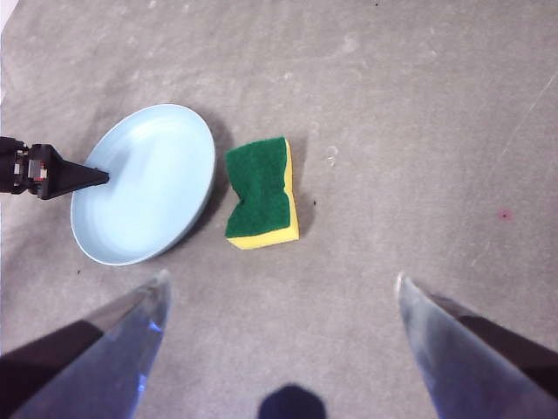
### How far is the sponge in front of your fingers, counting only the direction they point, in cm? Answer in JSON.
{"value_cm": 21.0}

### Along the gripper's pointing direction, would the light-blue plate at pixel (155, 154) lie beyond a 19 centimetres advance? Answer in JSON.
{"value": true}

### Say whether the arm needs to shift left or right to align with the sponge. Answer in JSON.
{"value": "left"}

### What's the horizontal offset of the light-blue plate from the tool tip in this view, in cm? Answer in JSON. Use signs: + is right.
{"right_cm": -15.8}

